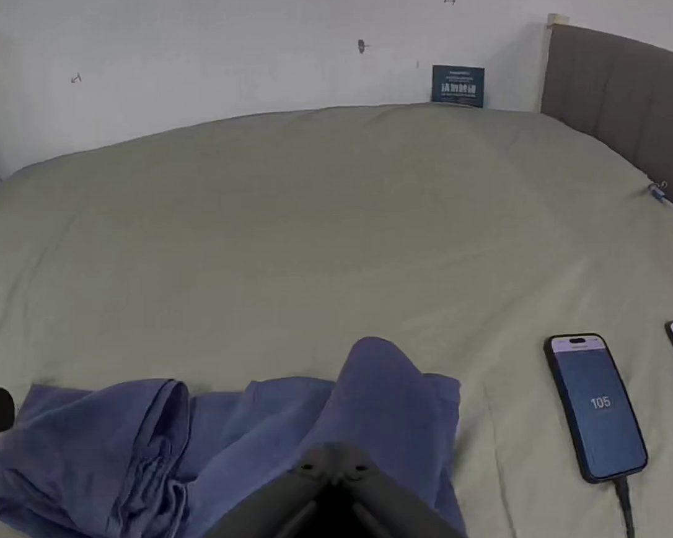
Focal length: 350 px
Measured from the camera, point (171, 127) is 105.4 cm away.
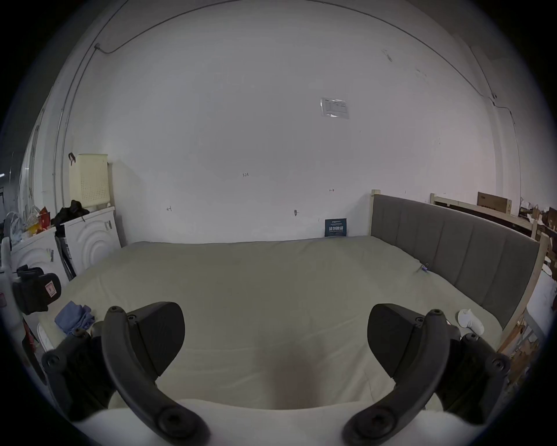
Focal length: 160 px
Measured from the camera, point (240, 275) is 70.0 cm away.
